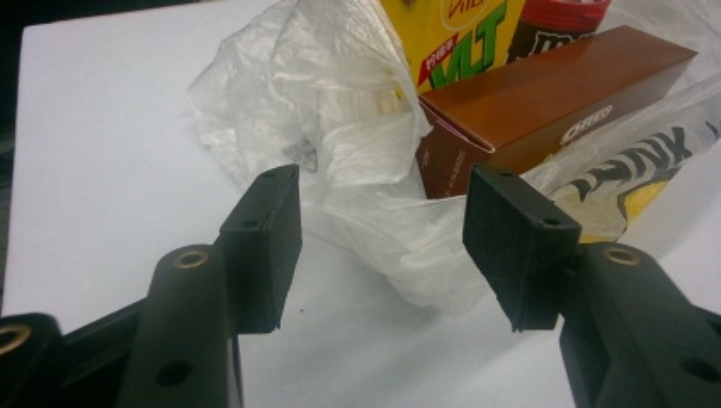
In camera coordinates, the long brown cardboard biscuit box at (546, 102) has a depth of 176 mm.
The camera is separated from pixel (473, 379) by 141 mm.
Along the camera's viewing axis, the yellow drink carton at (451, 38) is 171 mm out.
